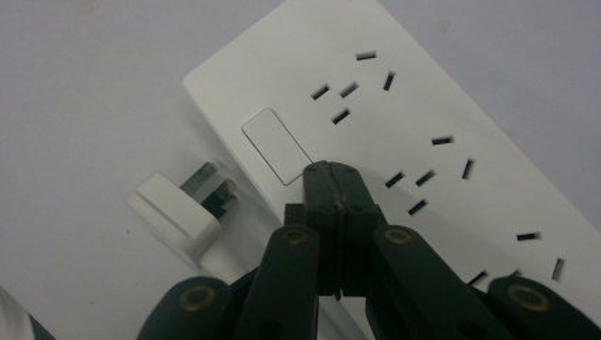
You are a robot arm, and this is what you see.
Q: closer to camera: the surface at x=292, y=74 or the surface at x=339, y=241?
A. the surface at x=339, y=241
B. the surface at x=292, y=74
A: A. the surface at x=339, y=241
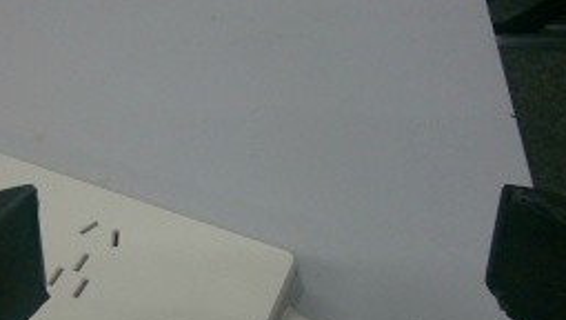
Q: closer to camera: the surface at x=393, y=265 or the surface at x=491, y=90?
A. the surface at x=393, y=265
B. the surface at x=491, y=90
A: A. the surface at x=393, y=265
